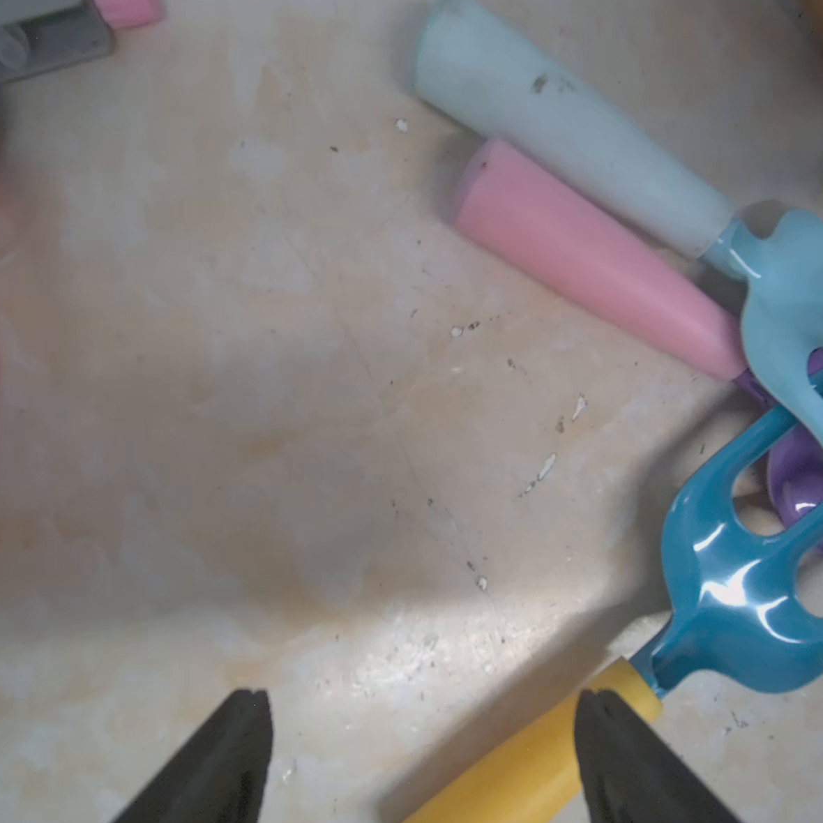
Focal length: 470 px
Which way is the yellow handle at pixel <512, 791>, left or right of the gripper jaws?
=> right
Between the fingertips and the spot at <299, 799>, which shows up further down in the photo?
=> the spot at <299, 799>
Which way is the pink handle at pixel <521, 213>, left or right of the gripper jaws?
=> right
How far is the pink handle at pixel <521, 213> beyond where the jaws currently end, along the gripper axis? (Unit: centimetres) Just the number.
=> 8.1
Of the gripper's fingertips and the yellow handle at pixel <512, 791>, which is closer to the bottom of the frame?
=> the yellow handle at pixel <512, 791>
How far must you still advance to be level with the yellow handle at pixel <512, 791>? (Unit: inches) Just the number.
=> 0.8
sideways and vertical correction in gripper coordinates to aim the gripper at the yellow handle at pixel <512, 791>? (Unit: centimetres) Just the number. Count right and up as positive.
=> [3.2, -6.9]
